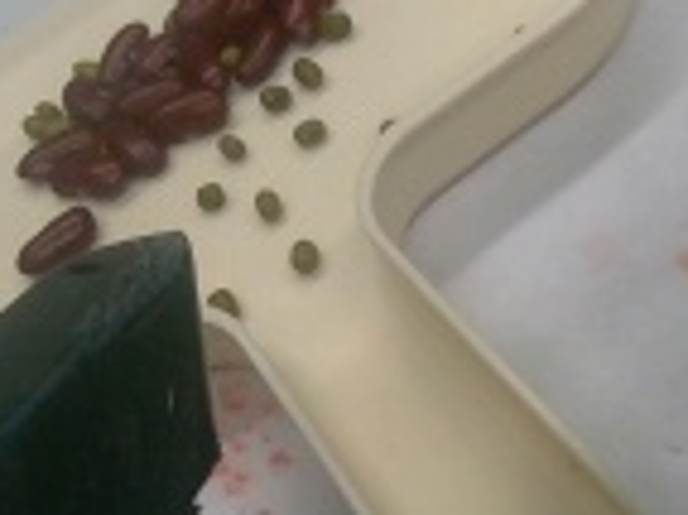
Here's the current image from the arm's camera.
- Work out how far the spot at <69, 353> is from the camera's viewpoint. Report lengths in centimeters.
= 8.6
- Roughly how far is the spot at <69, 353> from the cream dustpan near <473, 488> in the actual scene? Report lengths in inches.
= 2.9
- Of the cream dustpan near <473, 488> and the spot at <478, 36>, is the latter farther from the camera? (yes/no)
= yes
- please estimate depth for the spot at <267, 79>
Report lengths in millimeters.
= 202
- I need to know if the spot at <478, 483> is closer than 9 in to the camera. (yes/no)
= yes
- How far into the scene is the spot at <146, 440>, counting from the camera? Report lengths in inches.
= 3.8
